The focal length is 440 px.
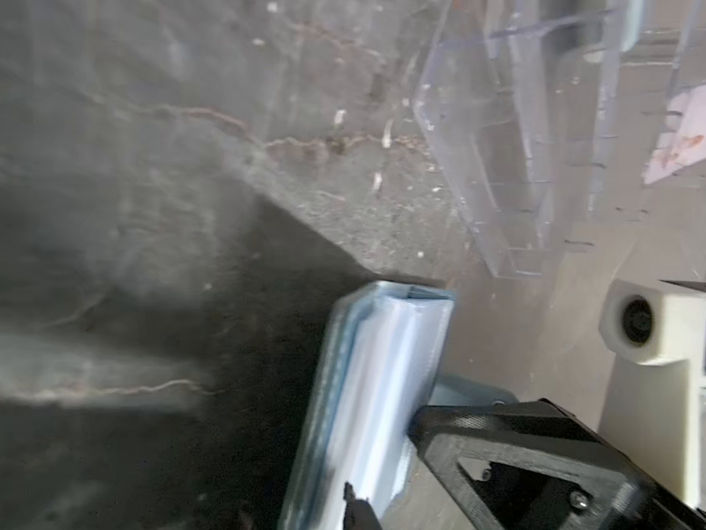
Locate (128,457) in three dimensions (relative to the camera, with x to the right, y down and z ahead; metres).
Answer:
(-0.044, 0.035, 0.080)

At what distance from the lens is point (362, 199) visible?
13.7 cm

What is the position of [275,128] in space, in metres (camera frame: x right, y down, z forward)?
(-0.018, -0.028, 0.097)

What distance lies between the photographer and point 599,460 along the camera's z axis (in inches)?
7.13

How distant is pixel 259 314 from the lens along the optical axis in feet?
0.344

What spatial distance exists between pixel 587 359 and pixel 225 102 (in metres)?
0.770

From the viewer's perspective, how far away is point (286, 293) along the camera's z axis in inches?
4.43

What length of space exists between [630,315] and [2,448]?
23.2 centimetres

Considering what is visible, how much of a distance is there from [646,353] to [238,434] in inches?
6.91

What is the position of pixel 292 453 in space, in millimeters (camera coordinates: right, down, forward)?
(-19, 54, 132)

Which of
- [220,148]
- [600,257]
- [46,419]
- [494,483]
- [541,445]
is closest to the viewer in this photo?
[46,419]

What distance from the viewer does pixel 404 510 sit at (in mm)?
263

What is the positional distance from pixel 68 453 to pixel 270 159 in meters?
0.067

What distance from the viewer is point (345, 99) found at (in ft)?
0.389

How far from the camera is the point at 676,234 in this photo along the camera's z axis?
71.9 centimetres

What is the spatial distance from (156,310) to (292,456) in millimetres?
74

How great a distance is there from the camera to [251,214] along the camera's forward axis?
0.314 ft

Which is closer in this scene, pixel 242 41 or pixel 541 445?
pixel 242 41

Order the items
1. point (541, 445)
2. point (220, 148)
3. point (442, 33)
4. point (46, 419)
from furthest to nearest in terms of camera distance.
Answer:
1. point (541, 445)
2. point (442, 33)
3. point (220, 148)
4. point (46, 419)

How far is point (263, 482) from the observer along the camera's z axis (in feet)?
0.398

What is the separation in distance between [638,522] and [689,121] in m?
0.185

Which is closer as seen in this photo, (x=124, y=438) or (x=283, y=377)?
(x=124, y=438)
